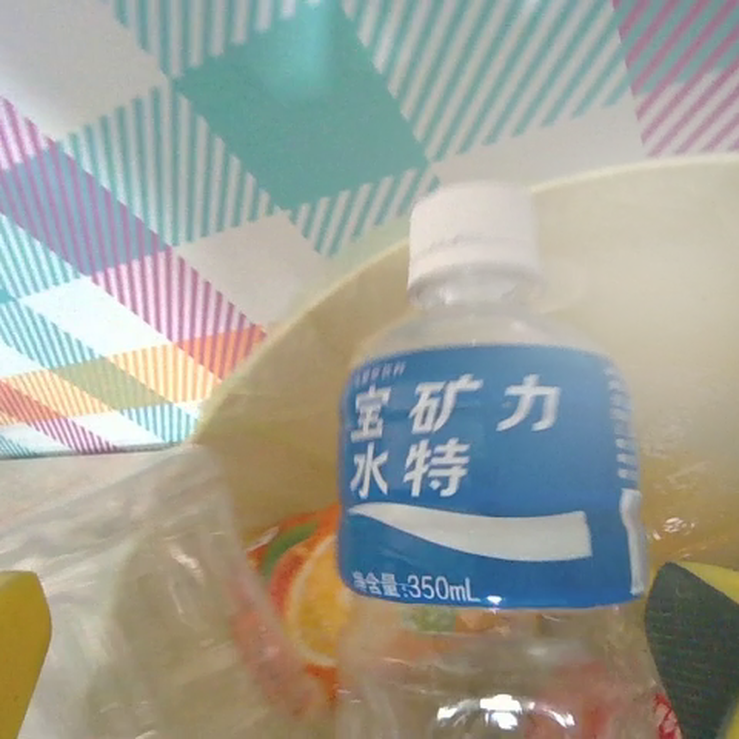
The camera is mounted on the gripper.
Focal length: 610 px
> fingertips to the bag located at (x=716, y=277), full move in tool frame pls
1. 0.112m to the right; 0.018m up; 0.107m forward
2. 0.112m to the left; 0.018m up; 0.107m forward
1.
